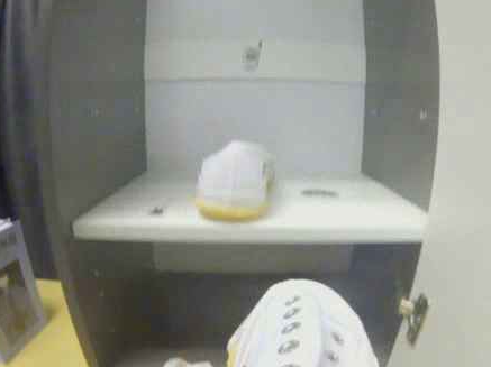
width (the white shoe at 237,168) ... 6.5 centimetres
